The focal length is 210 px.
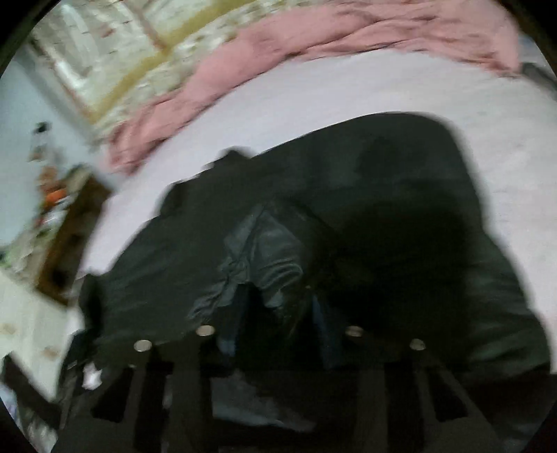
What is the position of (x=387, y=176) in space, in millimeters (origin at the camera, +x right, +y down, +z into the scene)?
(92, -49, 158)

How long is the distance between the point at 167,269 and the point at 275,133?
25.6cm

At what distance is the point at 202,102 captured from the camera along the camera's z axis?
0.665m

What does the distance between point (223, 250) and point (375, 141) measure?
18.3 centimetres

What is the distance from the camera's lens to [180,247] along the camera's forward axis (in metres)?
0.241

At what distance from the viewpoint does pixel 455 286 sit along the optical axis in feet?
0.308

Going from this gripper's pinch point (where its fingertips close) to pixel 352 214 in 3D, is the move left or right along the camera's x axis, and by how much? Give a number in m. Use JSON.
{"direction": "right", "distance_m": 0.055}

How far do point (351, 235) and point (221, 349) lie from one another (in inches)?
4.41

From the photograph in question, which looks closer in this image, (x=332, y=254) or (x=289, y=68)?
(x=332, y=254)

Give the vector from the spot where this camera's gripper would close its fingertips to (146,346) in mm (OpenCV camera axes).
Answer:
(-50, 5, -68)

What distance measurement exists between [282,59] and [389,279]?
84.5 cm

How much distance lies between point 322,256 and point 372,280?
0.036 meters

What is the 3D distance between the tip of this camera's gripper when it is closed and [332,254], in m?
0.041

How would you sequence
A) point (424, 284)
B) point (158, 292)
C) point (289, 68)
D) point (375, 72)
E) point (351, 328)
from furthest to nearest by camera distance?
point (289, 68)
point (375, 72)
point (158, 292)
point (424, 284)
point (351, 328)

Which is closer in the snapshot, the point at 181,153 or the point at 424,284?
the point at 424,284

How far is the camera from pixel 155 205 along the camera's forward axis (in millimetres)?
433

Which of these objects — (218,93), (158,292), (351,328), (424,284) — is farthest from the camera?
(218,93)

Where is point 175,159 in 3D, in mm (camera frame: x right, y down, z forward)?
(-288, -212, 528)

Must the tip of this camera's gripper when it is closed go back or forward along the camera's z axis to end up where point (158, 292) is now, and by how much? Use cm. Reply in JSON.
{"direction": "forward", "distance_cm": 9.4}

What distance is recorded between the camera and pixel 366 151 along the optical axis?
179mm

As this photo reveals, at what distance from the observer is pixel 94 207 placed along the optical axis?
1.255 m

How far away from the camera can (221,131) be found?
44.9cm

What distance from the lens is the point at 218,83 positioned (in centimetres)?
63.2

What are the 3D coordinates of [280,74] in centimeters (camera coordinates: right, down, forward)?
(1.0, -48.8, 51.7)

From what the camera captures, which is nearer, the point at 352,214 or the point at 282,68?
the point at 352,214

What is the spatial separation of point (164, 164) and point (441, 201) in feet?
2.210

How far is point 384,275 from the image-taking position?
0.398 feet
